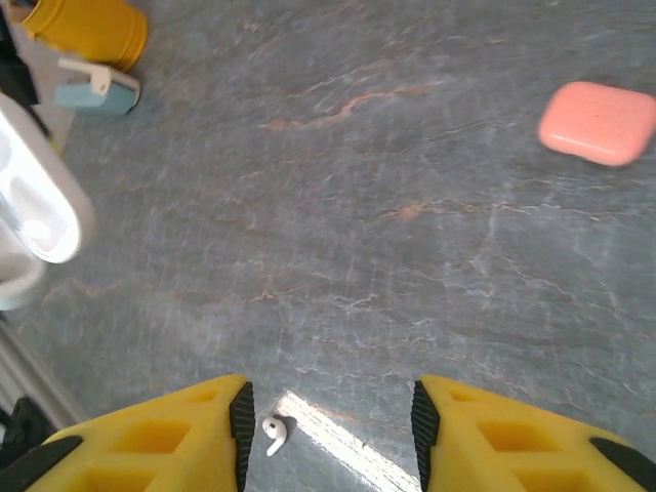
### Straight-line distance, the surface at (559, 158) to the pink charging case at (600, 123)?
I'd say 3.2 cm.

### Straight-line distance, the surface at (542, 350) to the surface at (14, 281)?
I'd say 27.3 cm.

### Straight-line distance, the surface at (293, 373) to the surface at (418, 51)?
I'd say 28.8 cm.

